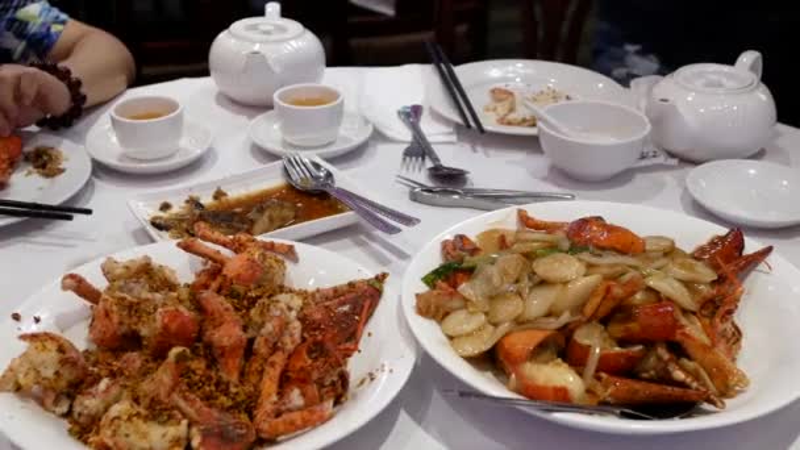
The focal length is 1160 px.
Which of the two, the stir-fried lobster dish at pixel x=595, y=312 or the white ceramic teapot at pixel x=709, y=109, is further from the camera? The white ceramic teapot.
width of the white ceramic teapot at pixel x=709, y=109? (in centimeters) Around 14.8 cm.
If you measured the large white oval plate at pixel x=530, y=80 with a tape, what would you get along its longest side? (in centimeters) Around 26.1 cm.
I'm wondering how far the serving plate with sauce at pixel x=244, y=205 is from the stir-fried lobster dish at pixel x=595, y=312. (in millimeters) Around 424 mm.
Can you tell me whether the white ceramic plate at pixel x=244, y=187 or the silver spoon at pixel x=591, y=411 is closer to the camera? The silver spoon.
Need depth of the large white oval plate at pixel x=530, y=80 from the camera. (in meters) Around 1.570 m.
